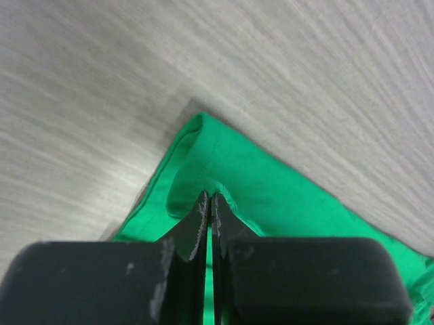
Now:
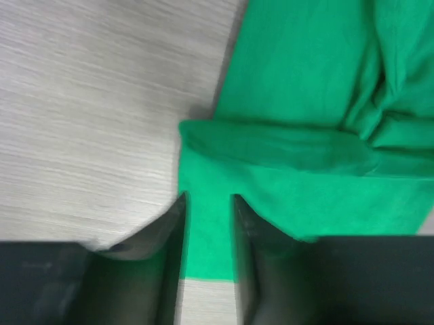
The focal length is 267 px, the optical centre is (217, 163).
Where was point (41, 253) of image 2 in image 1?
on the gripper
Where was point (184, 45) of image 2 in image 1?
[349, 165]
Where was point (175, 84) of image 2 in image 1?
[335, 183]
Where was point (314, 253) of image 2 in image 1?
on the gripper
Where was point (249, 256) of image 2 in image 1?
on the gripper
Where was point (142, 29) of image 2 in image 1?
[336, 154]
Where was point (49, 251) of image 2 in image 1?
on the gripper
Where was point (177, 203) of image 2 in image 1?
on the gripper
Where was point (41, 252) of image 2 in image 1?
on the gripper
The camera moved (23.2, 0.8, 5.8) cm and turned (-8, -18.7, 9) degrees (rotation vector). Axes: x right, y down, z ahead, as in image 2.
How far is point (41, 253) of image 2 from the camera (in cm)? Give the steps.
In image 1: it moves with the camera, so can't triangulate
Estimated depth: about 3.3 cm
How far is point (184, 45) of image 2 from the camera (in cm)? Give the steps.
In image 1: (349, 165)
Lens distortion: small
With the camera's turn undone = (349, 165) rotated by (8, 18.7, -9) degrees = (482, 88)
Disparity in x = 482 - 184 = 298 px
Pixels from centre = 482 - 217 = 265 px
Depth = (focal length * move right - pixels from centre * move ahead) / disparity = (267 * 23.2 - 265 * 5.8) / 298 = (6194.4 - 1537) / 298 = 4657.4 / 298 = 15.6 cm
